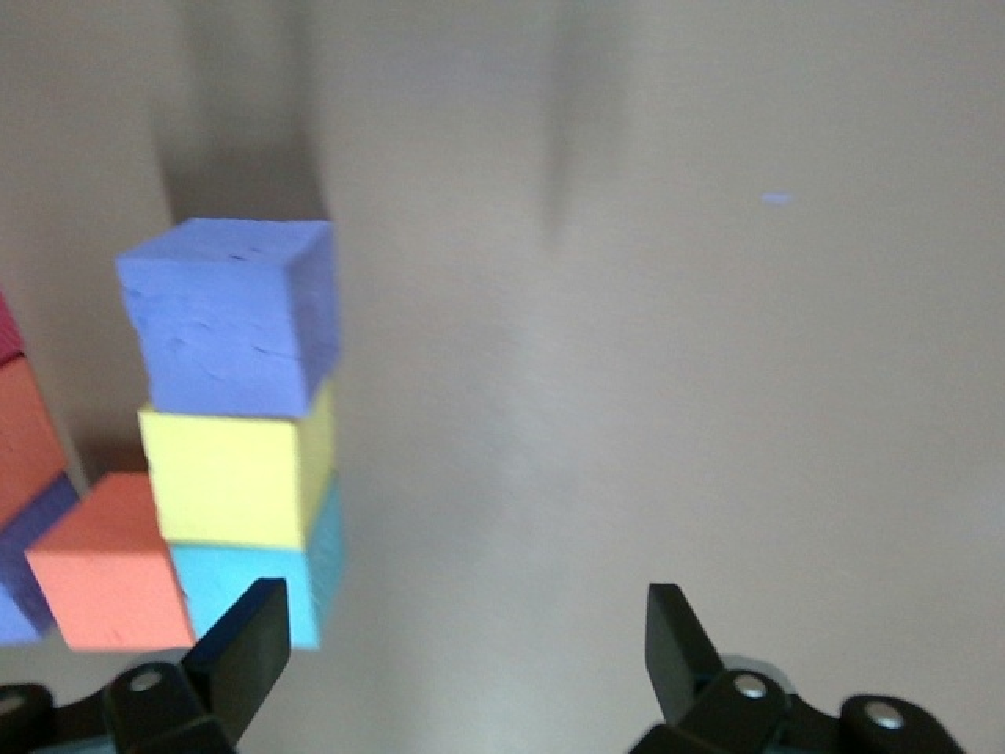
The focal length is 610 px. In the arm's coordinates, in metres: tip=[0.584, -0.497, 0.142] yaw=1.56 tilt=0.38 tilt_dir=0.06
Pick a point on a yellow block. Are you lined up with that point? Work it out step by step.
Yellow block: at (239, 479)
Spot straight below the gripper: (476, 378)
Gap right in the image ≈ -0.095 m
Gap up in the image ≈ -0.012 m
Image right, in the arm's axes = (cos(yaw), sin(yaw)) = (cos(1.56), sin(1.56)) = (0.011, 1.000)
Image up, in the arm's axes = (-sin(yaw), cos(yaw)) = (-1.000, 0.011)
Move = gap right * image right + gap up * image up = -0.095 * (0.011, 1.000) + (-0.012) * (-1.000, 0.011) = (0.011, -0.095) m
New position = tip + move = (0.584, -0.497) + (0.011, -0.095) = (0.595, -0.592) m
Length of the move = sqrt(0.011^2 + (-0.095)^2) = 0.096 m
Lined up (within 0.02 m)? 0.096 >= 0.02, so no
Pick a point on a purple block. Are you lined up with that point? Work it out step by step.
Purple block: at (25, 619)
Spot straight below the gripper: (476, 378)
Gap right in the image ≈ -0.211 m
Gap up in the image ≈ -0.089 m
Image right, in the arm's axes = (cos(yaw), sin(yaw)) = (cos(1.56), sin(1.56)) = (0.011, 1.000)
Image up, in the arm's axes = (-sin(yaw), cos(yaw)) = (-1.000, 0.011)
Move = gap right * image right + gap up * image up = -0.211 * (0.011, 1.000) + (-0.089) * (-1.000, 0.011) = (0.087, -0.212) m
New position = tip + move = (0.584, -0.497) + (0.087, -0.212) = (0.671, -0.709) m
Length of the move = sqrt(0.087^2 + (-0.212)^2) = 0.229 m
Lined up (within 0.02 m)? 0.229 >= 0.02, so no
